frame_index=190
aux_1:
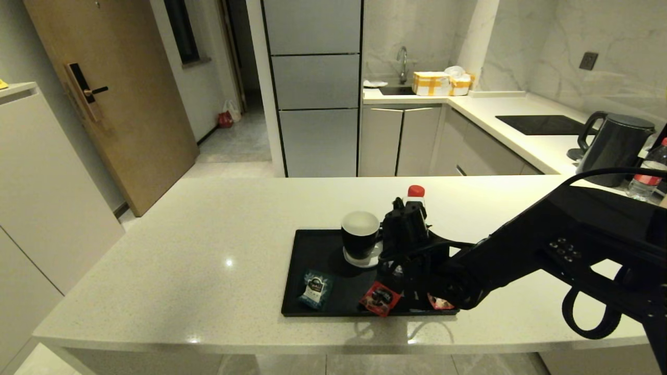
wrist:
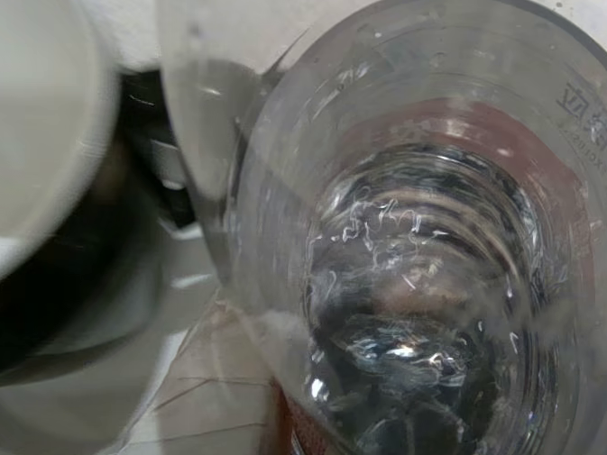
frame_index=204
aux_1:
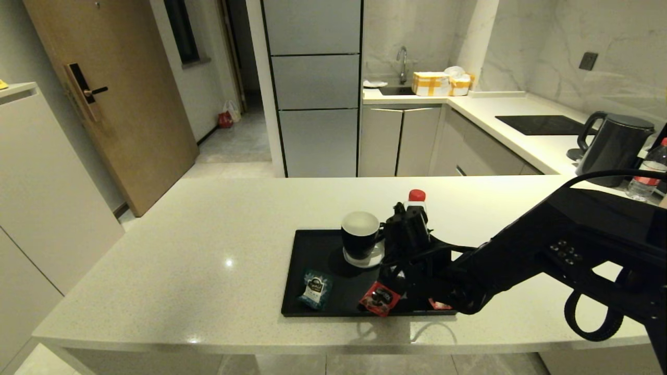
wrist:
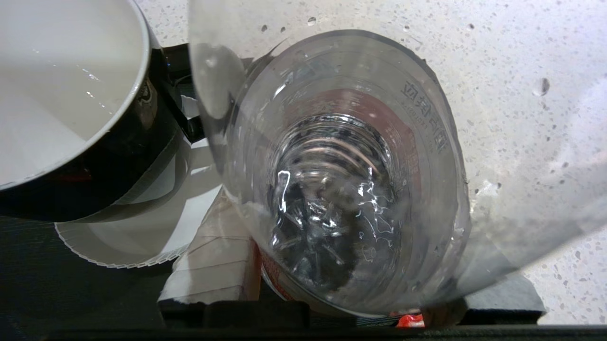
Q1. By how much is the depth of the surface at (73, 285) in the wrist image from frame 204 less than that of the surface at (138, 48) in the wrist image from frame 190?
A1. 8 centimetres

